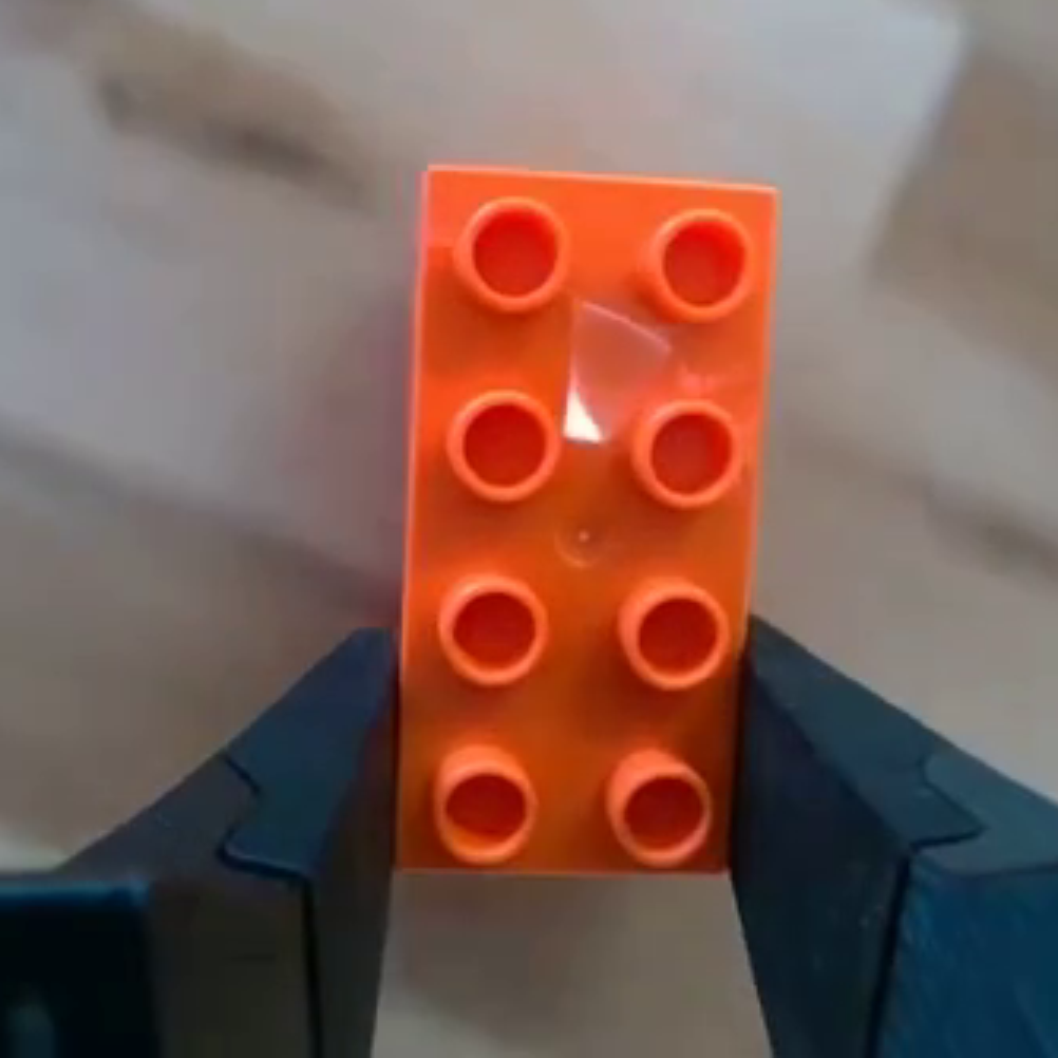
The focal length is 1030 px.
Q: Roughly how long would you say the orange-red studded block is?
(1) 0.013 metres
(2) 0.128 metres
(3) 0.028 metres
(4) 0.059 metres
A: 4
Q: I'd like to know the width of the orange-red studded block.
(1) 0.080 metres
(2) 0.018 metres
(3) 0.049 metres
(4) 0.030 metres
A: 4
